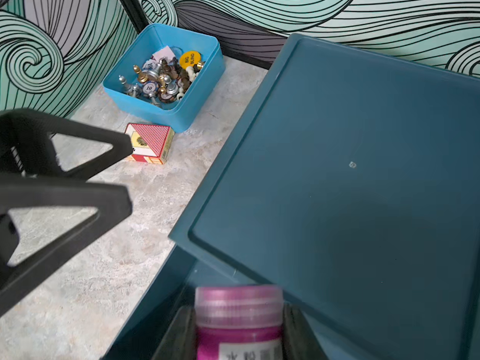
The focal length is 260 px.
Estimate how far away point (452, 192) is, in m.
0.164
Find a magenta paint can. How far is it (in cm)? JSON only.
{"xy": [238, 339], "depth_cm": 7.5}
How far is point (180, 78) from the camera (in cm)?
53.1
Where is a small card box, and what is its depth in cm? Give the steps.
Location: (150, 143)
Opposite edges: (145, 162), (150, 124)
Apparent size = √((150 − 145)² + (162 − 124)²) = 38 px
Actual size ≈ 7.1 cm
Distance from the camera = focal length × actual size / apparent size = 260 × 7.1 / 38 = 48.6 cm
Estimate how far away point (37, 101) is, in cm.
55.9
